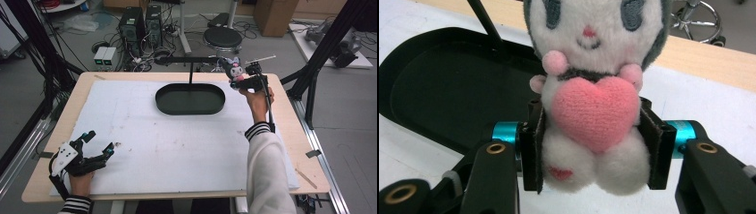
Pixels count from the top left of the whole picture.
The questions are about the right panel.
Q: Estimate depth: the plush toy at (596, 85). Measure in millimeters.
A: 76 mm.
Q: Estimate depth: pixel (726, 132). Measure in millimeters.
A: 239 mm.
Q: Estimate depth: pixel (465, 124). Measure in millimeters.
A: 266 mm.
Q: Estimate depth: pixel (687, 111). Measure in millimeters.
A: 254 mm.
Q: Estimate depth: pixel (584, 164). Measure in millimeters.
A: 78 mm.
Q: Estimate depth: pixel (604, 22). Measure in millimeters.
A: 70 mm.
